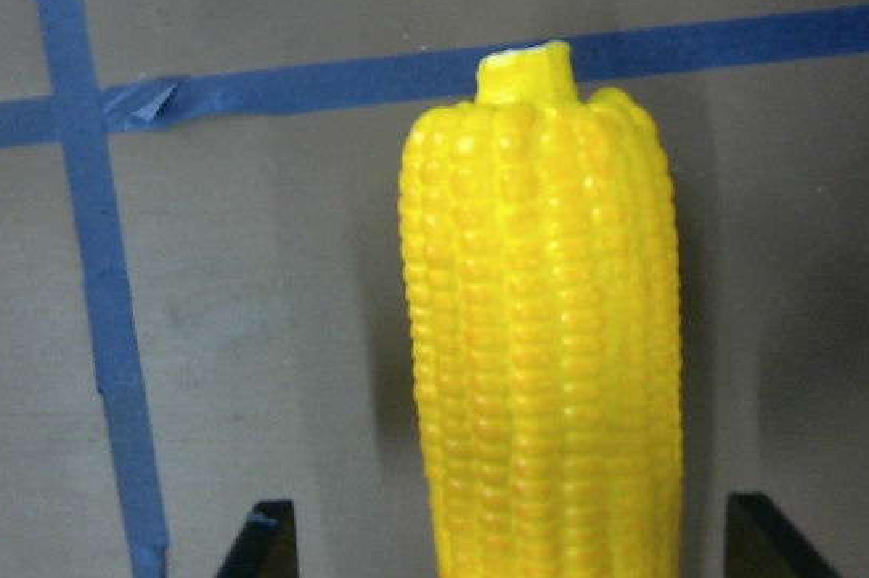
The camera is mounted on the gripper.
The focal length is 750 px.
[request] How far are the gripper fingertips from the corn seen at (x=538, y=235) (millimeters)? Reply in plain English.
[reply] Measured from the fingertips, the corn seen at (x=538, y=235) is 71 millimeters away.
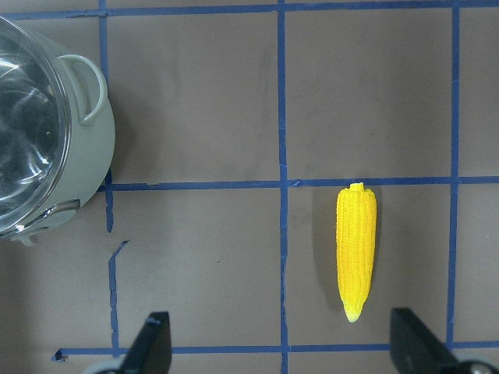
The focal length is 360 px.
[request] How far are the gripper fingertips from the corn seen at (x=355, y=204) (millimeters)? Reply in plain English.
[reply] Measured from the fingertips, the corn seen at (x=355, y=204) is 324 millimeters away.
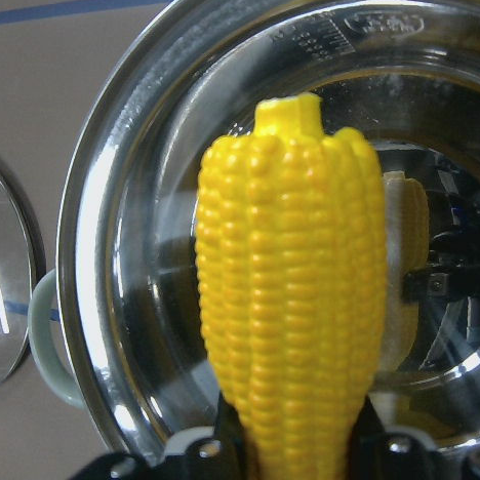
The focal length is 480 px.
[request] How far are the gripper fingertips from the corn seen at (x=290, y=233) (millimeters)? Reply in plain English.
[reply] Measured from the fingertips, the corn seen at (x=290, y=233) is 77 millimeters away.
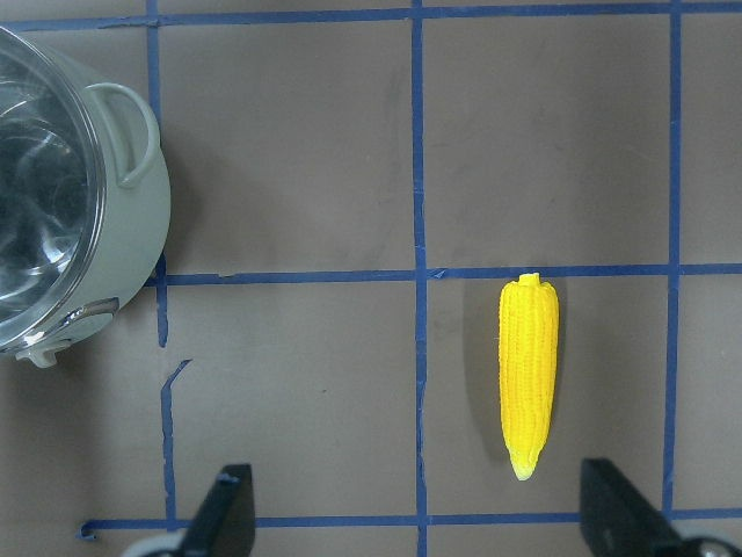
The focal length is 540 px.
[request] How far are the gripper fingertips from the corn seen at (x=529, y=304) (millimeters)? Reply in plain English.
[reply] Measured from the fingertips, the corn seen at (x=529, y=304) is 325 millimeters away.
